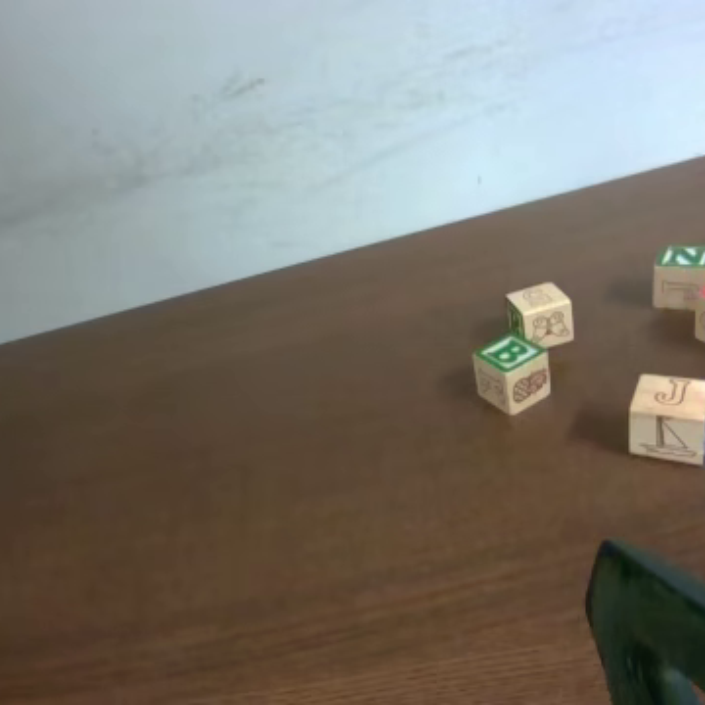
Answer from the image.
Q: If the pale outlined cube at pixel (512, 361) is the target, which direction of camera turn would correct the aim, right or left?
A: Right
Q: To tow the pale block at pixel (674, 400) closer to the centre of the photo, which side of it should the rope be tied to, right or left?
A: Left
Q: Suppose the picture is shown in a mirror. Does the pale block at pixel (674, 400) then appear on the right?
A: No
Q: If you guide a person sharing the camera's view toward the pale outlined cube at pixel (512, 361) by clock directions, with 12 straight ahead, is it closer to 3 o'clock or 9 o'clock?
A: 3 o'clock
